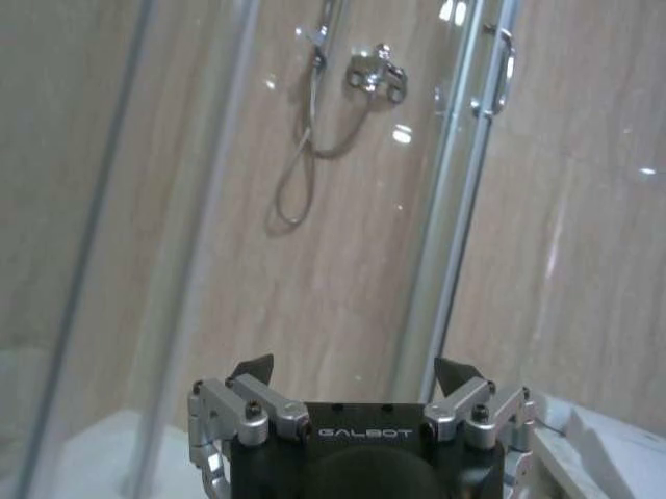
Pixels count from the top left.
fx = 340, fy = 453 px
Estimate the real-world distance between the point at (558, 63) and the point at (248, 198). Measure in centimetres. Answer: 108.9
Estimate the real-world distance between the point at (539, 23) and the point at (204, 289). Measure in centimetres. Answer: 129.8
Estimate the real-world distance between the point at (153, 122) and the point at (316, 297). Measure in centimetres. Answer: 60.3
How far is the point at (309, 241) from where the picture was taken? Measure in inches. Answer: 44.1
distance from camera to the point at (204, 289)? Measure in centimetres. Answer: 110.9
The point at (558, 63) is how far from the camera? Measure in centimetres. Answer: 114.4
